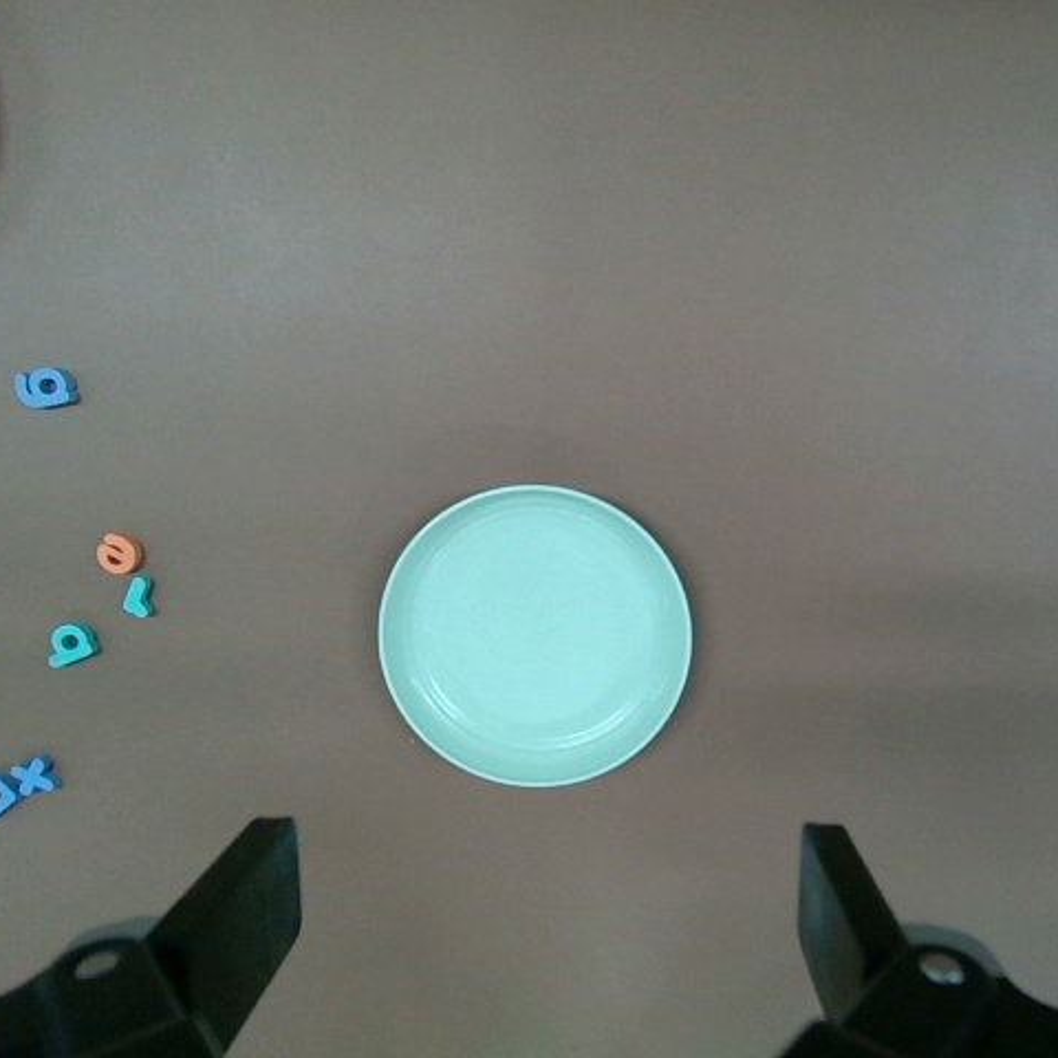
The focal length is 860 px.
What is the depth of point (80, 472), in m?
0.553
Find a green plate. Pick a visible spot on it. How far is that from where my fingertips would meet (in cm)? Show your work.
Where the fingertips would meet: pixel (557, 843), depth ≈ 16.4 cm
Green plate: pixel (532, 618), depth ≈ 55.7 cm
Ahead = object depth - fingertip depth = 55.7 - 16.4 = 39.3 cm
Right of the fingertips ≈ -4.2 cm
Down from the fingertips ≈ -0.4 cm
Distance = √(ahead² + right² + down²) = √(39.3² + (-4.2)² + (-0.4)²) = 39.5 cm
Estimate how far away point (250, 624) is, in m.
0.569
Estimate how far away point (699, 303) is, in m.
0.526
